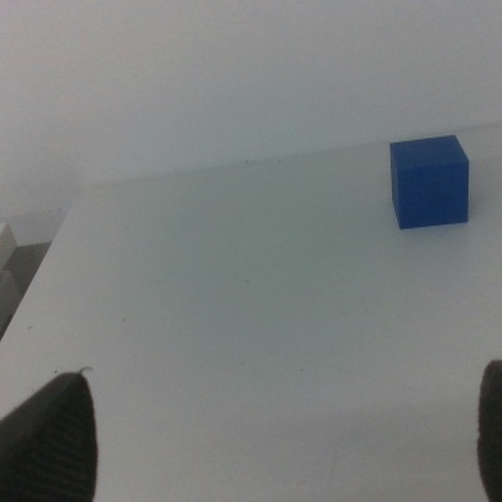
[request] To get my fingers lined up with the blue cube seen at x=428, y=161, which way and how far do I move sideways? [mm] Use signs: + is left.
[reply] -111
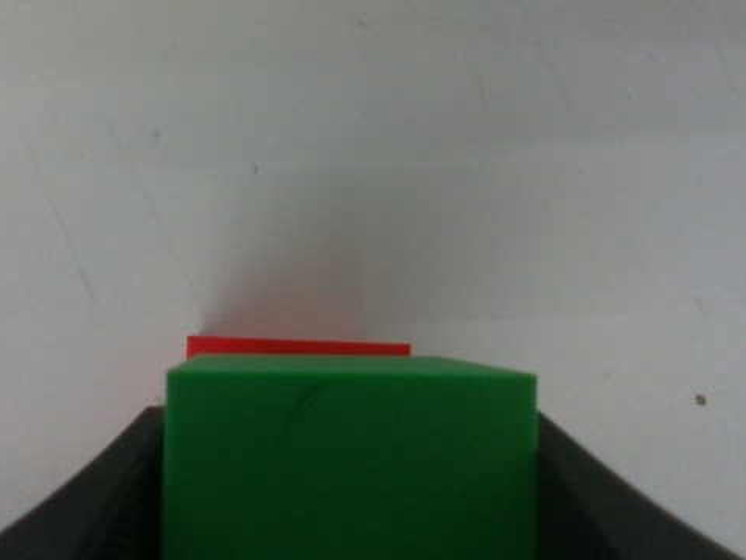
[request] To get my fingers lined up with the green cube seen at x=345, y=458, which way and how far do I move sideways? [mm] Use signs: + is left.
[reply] -1
